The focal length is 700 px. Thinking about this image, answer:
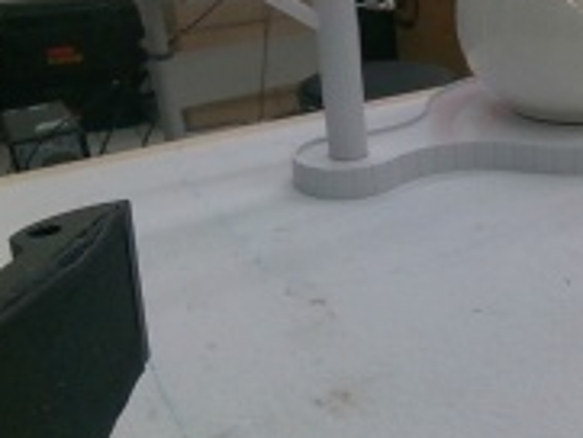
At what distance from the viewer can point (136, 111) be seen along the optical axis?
8.763ft

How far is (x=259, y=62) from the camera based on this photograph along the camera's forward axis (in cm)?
197.7

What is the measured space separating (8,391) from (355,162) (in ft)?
0.951

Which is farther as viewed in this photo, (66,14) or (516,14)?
(66,14)

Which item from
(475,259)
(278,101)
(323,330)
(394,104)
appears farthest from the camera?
(278,101)

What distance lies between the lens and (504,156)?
1.146 feet

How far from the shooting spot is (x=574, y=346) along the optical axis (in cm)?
21.4

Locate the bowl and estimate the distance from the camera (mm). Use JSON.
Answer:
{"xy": [578, 27], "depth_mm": 318}

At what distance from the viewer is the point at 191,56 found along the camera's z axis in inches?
74.36

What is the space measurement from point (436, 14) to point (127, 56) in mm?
1105

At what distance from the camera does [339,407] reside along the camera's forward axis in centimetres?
20.6

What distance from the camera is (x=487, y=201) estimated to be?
1.046ft

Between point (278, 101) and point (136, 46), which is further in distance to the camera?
point (136, 46)

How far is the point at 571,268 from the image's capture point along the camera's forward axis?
0.840 feet

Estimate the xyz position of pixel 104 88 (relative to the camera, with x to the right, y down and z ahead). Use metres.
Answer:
(-0.653, -0.469, 2.623)

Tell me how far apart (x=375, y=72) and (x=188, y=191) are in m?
1.052

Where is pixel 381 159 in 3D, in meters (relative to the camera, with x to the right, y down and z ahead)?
(0.046, -0.030, 0.347)

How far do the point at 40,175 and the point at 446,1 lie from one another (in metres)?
1.996
